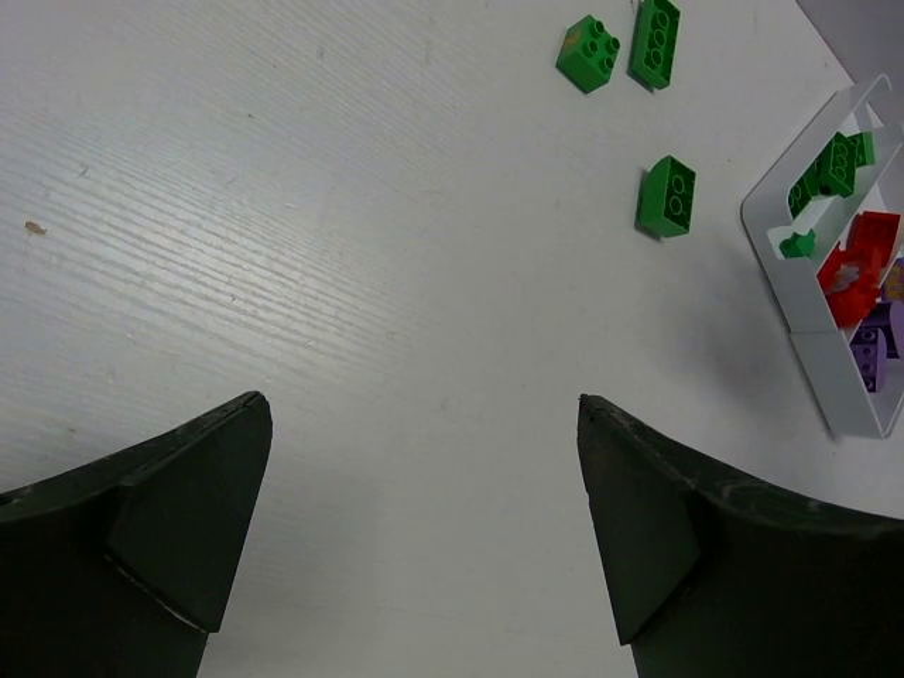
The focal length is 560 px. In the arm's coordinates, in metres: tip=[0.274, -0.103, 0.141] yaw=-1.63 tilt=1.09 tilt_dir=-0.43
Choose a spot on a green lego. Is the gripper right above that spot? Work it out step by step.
Green lego: pixel (588, 55)
Going straight down, the gripper lands at: (272, 401)
Offset right in the picture ≈ 0.181 m
Offset up in the picture ≈ 0.215 m
Picture right, in the arm's axes = (cos(yaw), sin(yaw)) = (cos(-1.63), sin(-1.63)) = (-0.059, -0.998)
Picture up, in the arm's axes = (-sin(yaw), cos(yaw)) = (0.998, -0.059)
Move = offset right × picture right + offset up × picture up = 0.181 × (-0.059, -0.998) + 0.215 × (0.998, -0.059) = (0.204, -0.193) m
Target = tip + move = (0.274, -0.103) + (0.204, -0.193) = (0.478, -0.296) m
Length of the move = √(0.204² + (-0.193)²) = 0.281 m
Lined up (within 0.02 m)? 0.281 ≥ 0.02, so no
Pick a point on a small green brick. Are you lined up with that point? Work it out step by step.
Small green brick: pixel (654, 43)
Going straight down, the gripper lands at: (272, 401)
Offset right in the picture ≈ 0.258 m
Offset up in the picture ≈ 0.256 m
Picture right, in the arm's axes = (cos(yaw), sin(yaw)) = (cos(-1.63), sin(-1.63)) = (-0.059, -0.998)
Picture up, in the arm's axes = (-sin(yaw), cos(yaw)) = (0.998, -0.059)
Move = offset right × picture right + offset up × picture up = 0.258 × (-0.059, -0.998) + 0.256 × (0.998, -0.059) = (0.240, -0.273) m
Target = tip + move = (0.274, -0.103) + (0.240, -0.273) = (0.514, -0.376) m
Length of the move = √(0.240² + (-0.273)²) = 0.363 m
Lined up (within 0.02 m)? 0.363 ≥ 0.02, so no
